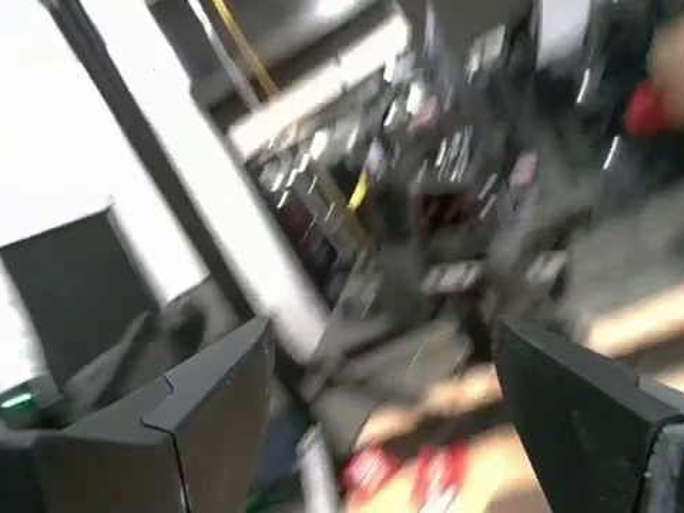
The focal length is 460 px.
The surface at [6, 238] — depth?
2.1 meters
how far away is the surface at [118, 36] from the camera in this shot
3.4 meters
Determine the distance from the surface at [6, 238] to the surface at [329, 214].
2.2 meters
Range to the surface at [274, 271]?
3.8 meters
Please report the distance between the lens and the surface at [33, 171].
2.3 meters
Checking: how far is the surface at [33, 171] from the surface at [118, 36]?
1.6 meters
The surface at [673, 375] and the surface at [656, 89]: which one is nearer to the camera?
the surface at [673, 375]
